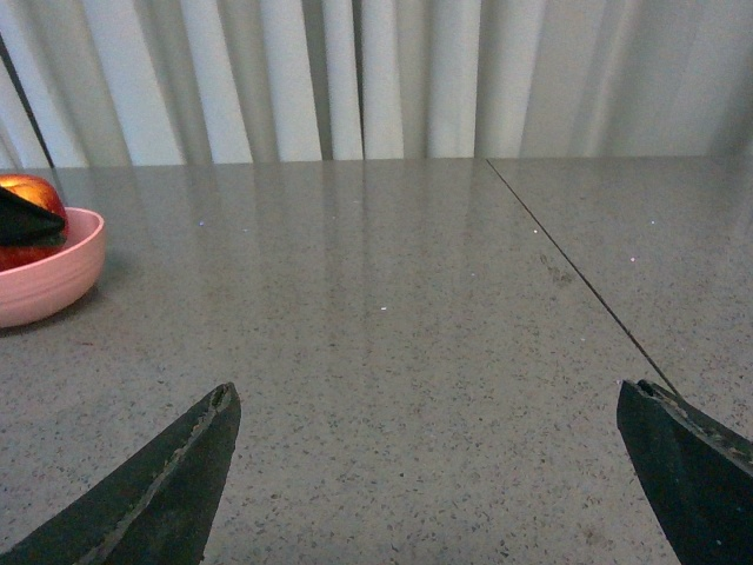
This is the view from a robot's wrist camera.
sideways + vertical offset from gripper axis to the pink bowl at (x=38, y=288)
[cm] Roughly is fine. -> The gripper should go 24 centimeters left and 9 centimeters down.
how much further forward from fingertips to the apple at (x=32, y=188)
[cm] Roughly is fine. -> 25 centimeters or so.
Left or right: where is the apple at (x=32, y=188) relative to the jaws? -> Left, no doubt.
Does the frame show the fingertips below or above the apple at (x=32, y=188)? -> The fingertips appear below the apple at (x=32, y=188) in the frame.
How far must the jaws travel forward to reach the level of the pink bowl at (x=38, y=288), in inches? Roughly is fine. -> About 8 inches, forward only.
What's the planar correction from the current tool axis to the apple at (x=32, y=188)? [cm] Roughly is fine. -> Aligning the claw with the apple at (x=32, y=188) in the gripper frame takes 26 centimeters left and 4 centimeters down.
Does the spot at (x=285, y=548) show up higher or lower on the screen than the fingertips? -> In the picture, the spot at (x=285, y=548) appears lower than the fingertips.
